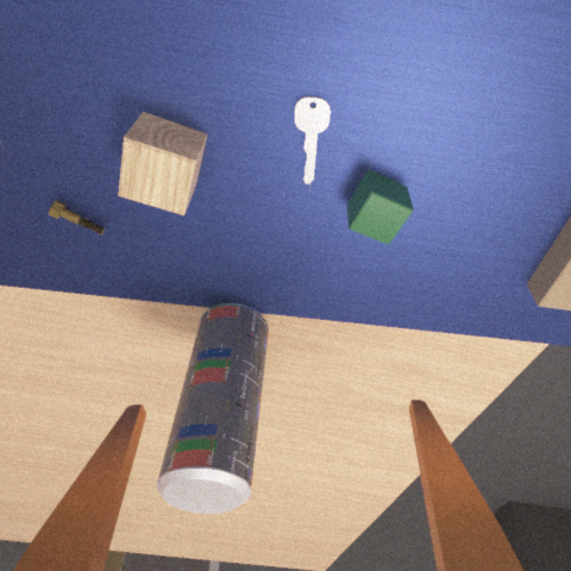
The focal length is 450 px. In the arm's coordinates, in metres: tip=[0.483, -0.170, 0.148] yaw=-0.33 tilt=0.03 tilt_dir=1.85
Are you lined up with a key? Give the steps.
Key: at (311, 125)
Going straight down, the gripper lands at: (298, 141)
Error right in the picture: about 0.007 m
Error up in the picture: about 0.010 m
Picture right, in the arm's axes = (cos(yaw), sin(yaw)) = (cos(-0.33), sin(-0.33)) = (0.946, -0.324)
Picture up, in the arm's axes = (-sin(yaw), cos(yaw)) = (0.324, 0.946)
Move = error right * picture right + error up * picture up = 0.007 * (0.946, -0.324) + 0.010 * (0.324, 0.946) = (0.010, 0.007) m
Target = tip + move = (0.483, -0.170) + (0.010, 0.007) = (0.493, -0.163) m
Length of the move = sqrt(0.010^2 + 0.007^2) = 0.012 m
Lined up (within 0.02 m)? 0.012 < 0.02, so yes
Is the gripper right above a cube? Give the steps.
Cube: at (378, 207)
Going straight down, the gripper lands at: (298, 141)
Error right in the picture: about 0.045 m
Error up in the picture: about -0.027 m
Picture right, in the arm's axes = (cos(yaw), sin(yaw)) = (cos(-0.33), sin(-0.33)) = (0.946, -0.324)
Picture up, in the arm's axes = (-sin(yaw), cos(yaw)) = (0.324, 0.946)
Move = error right * picture right + error up * picture up = 0.045 * (0.946, -0.324) + (-0.027) * (0.324, 0.946) = (0.034, -0.040) m
Target = tip + move = (0.483, -0.170) + (0.034, -0.040) = (0.517, -0.210) m
Length of the move = sqrt(0.034^2 + (-0.040)^2) = 0.052 m
Lined up (within 0.02 m)? 0.052 >= 0.02, so no
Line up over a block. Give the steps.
Block: at (161, 163)
Going straight down, the gripper lands at: (298, 141)
Error right in the picture: about -0.068 m
Error up in the picture: about 0.003 m
Picture right, in the arm's axes = (cos(yaw), sin(yaw)) = (cos(-0.33), sin(-0.33)) = (0.946, -0.324)
Picture up, in the arm's axes = (-sin(yaw), cos(yaw)) = (0.324, 0.946)
Move = error right * picture right + error up * picture up = -0.068 * (0.946, -0.324) + 0.003 * (0.324, 0.946) = (-0.063, 0.025) m
Target = tip + move = (0.483, -0.170) + (-0.063, 0.025) = (0.420, -0.145) m
Length of the move = sqrt((-0.063)^2 + 0.025^2) = 0.068 m
Already lined up (within 0.02 m)? 0.068 >= 0.02, so no
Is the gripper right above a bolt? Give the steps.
Bolt: at (73, 217)
Going straight down, the gripper lands at: (298, 141)
Error right in the picture: about -0.141 m
Error up in the picture: about -0.046 m
Picture right, in the arm's axes = (cos(yaw), sin(yaw)) = (cos(-0.33), sin(-0.33)) = (0.946, -0.324)
Picture up, in the arm's axes = (-sin(yaw), cos(yaw)) = (0.324, 0.946)
Move = error right * picture right + error up * picture up = -0.141 * (0.946, -0.324) + (-0.046) * (0.324, 0.946) = (-0.148, 0.002) m
Target = tip + move = (0.483, -0.170) + (-0.148, 0.002) = (0.335, -0.168) m
Length of the move = sqrt((-0.148)^2 + 0.002^2) = 0.148 m
Lined up (within 0.02 m)? 0.148 >= 0.02, so no
